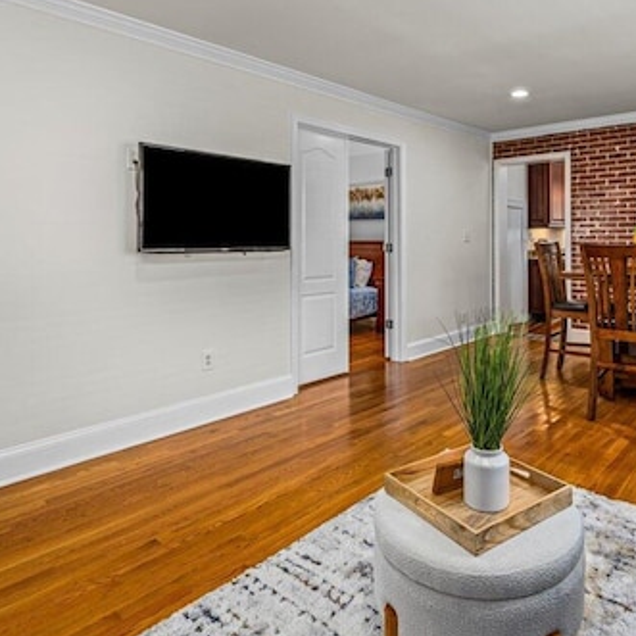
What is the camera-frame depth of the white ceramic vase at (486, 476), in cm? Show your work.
Edges: (487, 450), (487, 513)
Actual span across the line of sight: about 17.0 cm
Span in the image = 513 - 450 = 63 px
Focal length: about 550 px
Distance = focal length * actual span / span in the image = 550 * 17.0 / 63 = 148.4 cm
